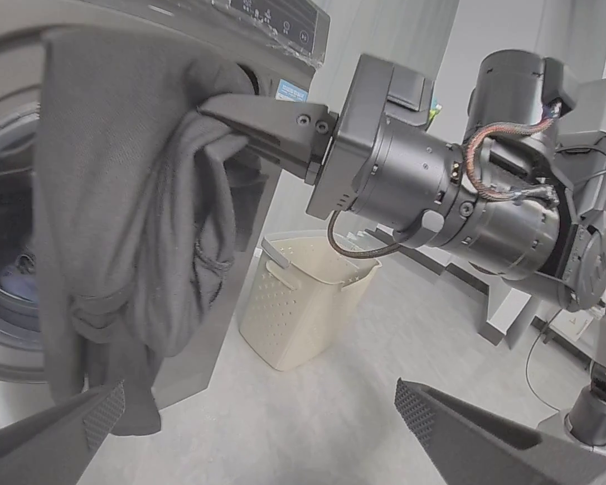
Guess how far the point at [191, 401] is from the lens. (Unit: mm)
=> 630 mm
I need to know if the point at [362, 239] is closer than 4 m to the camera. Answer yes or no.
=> Yes
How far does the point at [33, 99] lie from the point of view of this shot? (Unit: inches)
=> 6.8 in
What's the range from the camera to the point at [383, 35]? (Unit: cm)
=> 135.5 cm
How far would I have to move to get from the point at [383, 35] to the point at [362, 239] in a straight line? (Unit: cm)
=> 154.3 cm
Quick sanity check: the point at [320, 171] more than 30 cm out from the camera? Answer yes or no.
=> No
